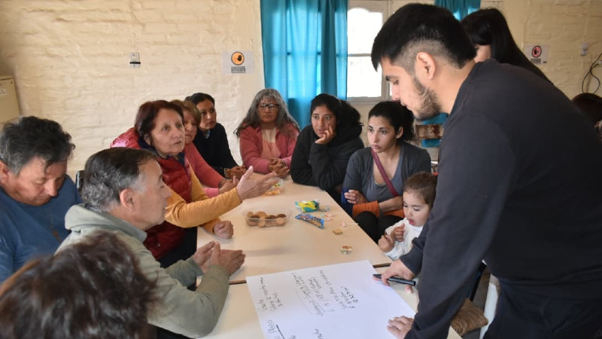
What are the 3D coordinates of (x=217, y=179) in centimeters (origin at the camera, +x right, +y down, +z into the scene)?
(-59, 7, 275)

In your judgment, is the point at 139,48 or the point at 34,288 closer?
the point at 34,288

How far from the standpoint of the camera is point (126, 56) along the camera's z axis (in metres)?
4.12

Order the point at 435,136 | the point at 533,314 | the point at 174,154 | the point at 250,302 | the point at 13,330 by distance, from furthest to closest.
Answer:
the point at 435,136, the point at 174,154, the point at 250,302, the point at 533,314, the point at 13,330

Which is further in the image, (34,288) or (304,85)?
(304,85)

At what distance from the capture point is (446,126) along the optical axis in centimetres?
86

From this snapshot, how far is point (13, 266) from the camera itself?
1396 millimetres

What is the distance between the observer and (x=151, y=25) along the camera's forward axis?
409 cm

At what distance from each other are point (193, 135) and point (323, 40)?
2.22 m

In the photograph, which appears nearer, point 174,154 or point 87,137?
point 174,154

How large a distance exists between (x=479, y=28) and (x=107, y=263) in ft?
5.53

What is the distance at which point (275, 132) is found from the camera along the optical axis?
134 inches

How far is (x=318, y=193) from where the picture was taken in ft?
7.99

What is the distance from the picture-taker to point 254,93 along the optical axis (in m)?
4.47

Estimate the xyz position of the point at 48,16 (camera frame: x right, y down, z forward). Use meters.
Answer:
(-2.53, -1.54, 3.90)

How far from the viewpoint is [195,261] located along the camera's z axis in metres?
1.50

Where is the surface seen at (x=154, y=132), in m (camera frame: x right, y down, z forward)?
(-0.75, -0.19, 1.98)

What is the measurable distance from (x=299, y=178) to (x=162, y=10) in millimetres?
2657

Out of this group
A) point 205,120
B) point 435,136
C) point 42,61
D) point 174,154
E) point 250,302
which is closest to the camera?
point 250,302

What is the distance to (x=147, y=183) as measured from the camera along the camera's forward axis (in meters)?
1.32

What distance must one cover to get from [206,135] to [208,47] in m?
1.43

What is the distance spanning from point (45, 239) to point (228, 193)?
2.42ft

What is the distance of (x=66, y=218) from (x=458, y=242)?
44.2 inches
